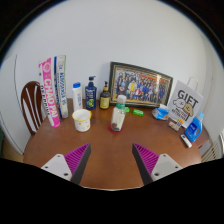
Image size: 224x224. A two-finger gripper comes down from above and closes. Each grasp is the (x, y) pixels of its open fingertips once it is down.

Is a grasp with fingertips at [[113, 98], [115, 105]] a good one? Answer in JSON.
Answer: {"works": false, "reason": "slips"}

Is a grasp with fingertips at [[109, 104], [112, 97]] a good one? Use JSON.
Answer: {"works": false, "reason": "misses"}

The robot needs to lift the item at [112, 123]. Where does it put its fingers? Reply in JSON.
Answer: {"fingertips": [[114, 101], [127, 103]]}

